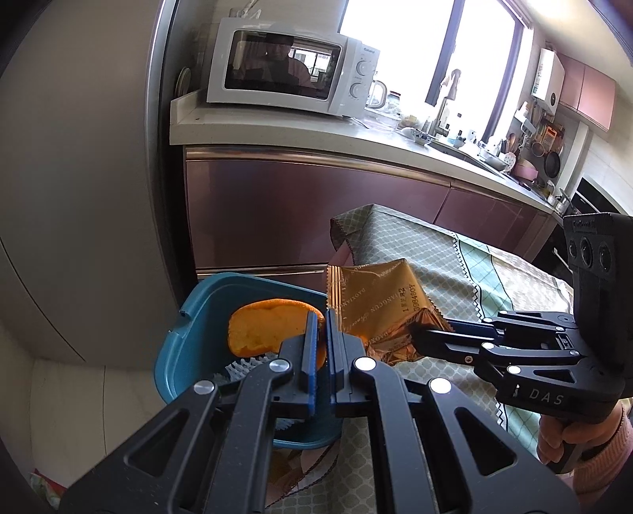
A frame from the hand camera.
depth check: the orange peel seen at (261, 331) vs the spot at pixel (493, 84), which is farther spot at pixel (493, 84)
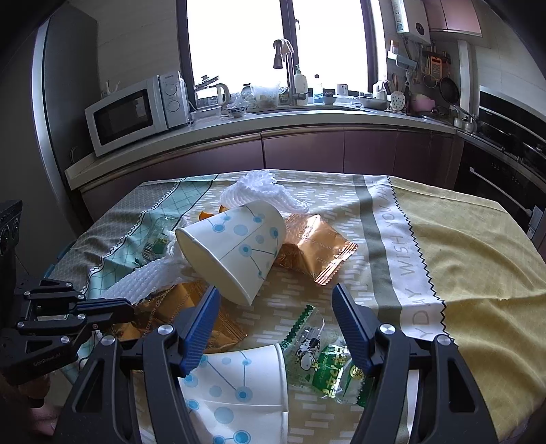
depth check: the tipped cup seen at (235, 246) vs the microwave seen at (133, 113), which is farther microwave
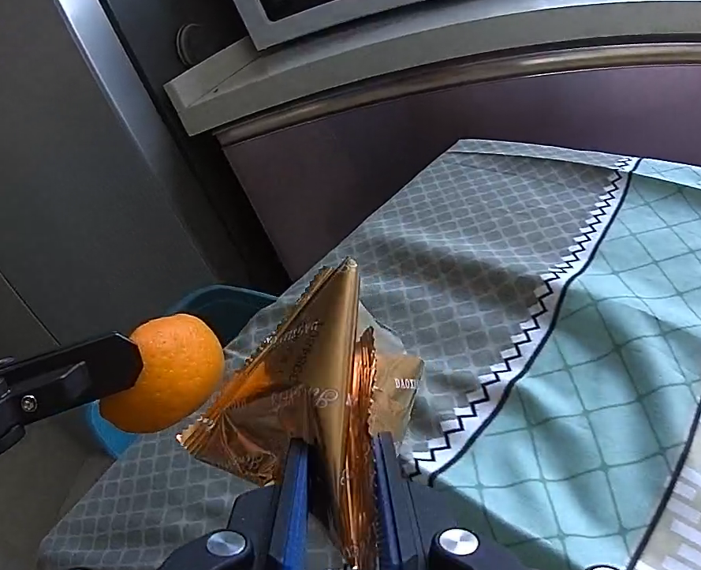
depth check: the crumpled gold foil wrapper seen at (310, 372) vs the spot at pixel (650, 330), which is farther spot at pixel (650, 330)
